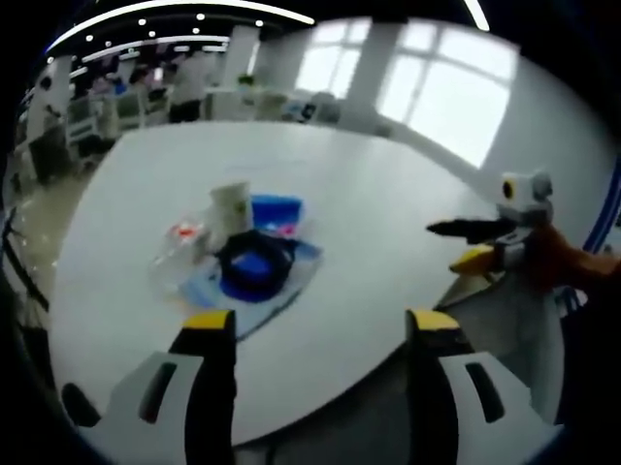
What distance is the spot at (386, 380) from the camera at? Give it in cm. 21.2 cm
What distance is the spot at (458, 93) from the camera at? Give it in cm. 166.4 cm
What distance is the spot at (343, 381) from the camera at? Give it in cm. 19.7 cm
